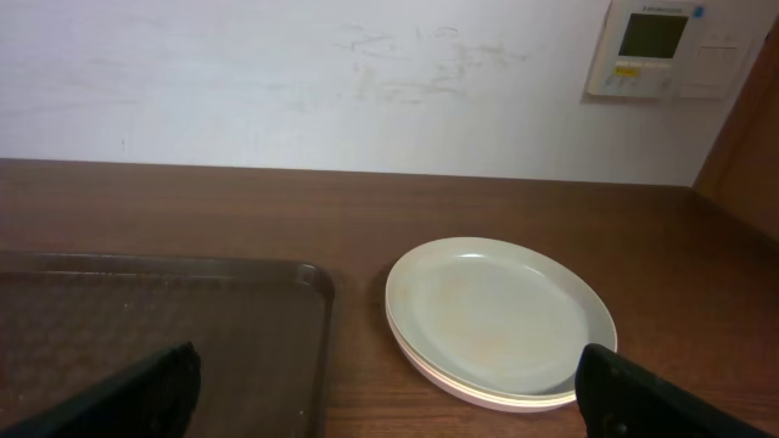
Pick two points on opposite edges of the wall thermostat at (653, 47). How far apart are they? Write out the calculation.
True size ≈ 14.1 cm
Edge pixels: (599, 45), (696, 49)
Size in pixels = √((696 - 599)² + (49 - 45)²) = 97 px
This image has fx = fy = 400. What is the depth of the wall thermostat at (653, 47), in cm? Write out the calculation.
Depth = focal length × true size / size in pixels = 400 × 14.1 / 97 = 58.1 cm
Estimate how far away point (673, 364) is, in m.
0.322
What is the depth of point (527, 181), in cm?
63.6
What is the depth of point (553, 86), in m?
0.576
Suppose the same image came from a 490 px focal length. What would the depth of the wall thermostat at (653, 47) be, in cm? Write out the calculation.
Depth = focal length × true size / size in pixels = 490 × 14.1 / 97 = 71.2 cm
